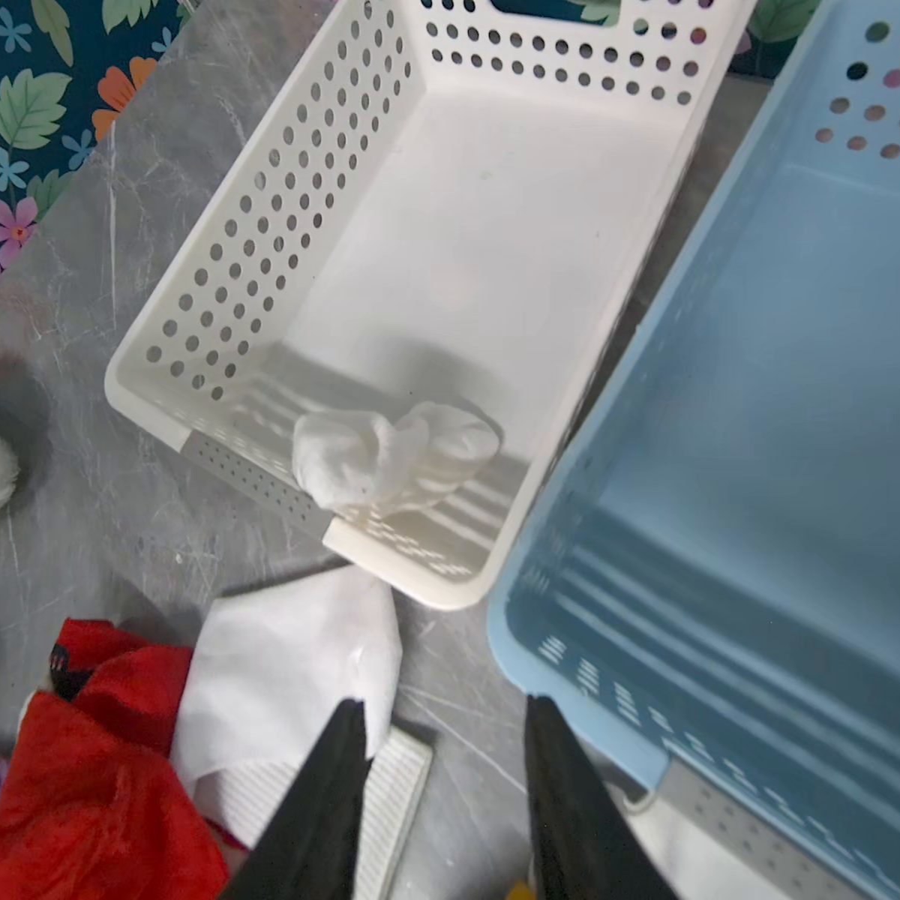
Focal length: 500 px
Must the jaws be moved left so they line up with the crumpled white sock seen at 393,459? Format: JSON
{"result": true}
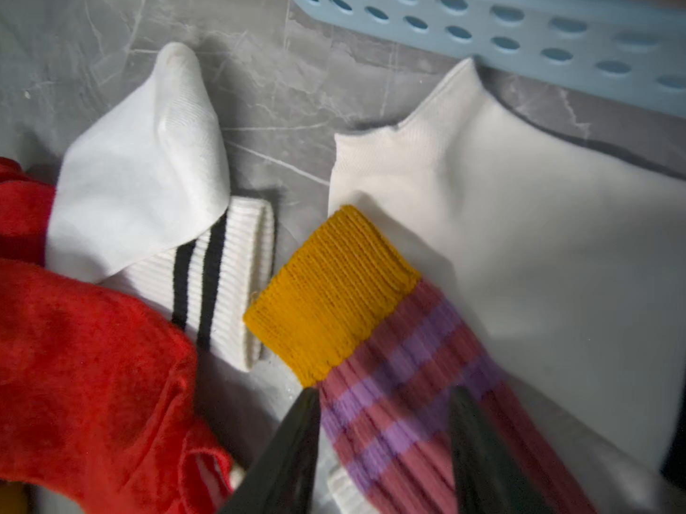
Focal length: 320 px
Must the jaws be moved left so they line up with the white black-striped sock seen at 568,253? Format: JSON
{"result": false}
